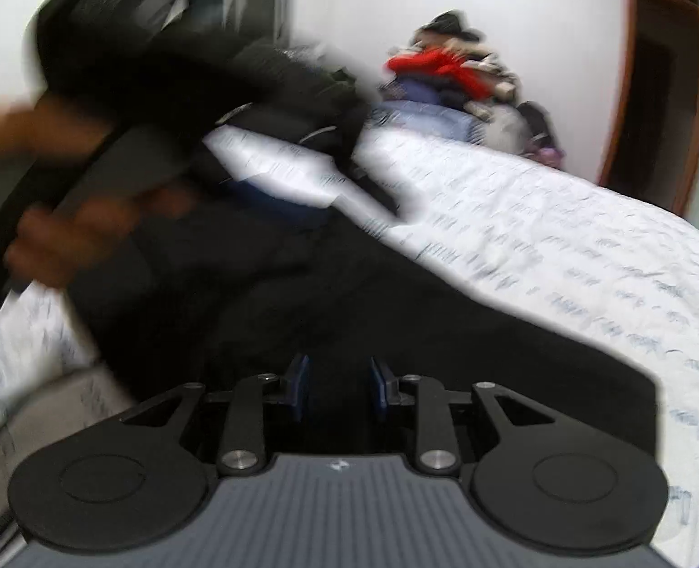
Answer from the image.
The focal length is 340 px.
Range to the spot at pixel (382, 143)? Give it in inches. Around 22.8 inches.
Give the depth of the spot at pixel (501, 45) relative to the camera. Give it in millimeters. It's 2024 millimeters away.
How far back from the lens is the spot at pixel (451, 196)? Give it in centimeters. The camera is 37.4 centimeters from the spot at pixel (451, 196).
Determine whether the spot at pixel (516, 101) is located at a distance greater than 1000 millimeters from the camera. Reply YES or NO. YES.
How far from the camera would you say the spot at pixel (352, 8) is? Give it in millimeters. It's roughly 2449 millimeters from the lens.
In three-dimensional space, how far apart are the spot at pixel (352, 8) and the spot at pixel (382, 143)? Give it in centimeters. 302.1 centimeters or so.
